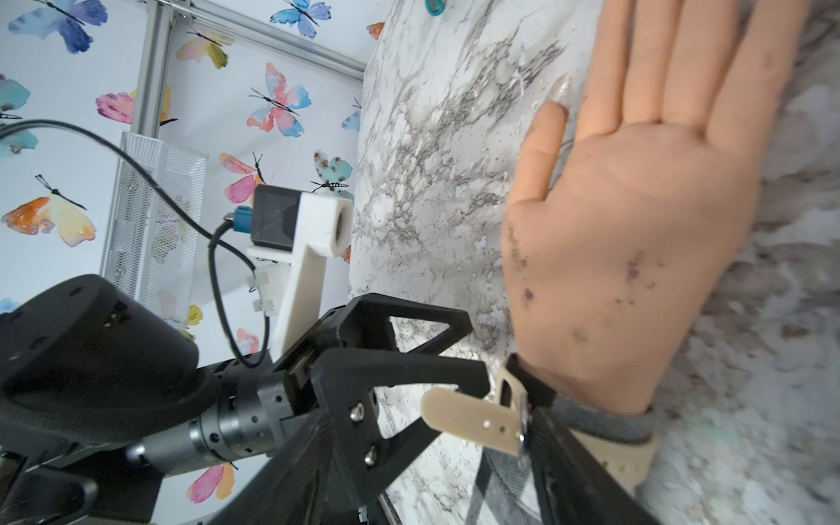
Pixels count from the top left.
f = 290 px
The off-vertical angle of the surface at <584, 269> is 74°.
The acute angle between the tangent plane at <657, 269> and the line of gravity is 51°.
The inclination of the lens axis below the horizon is 25°.
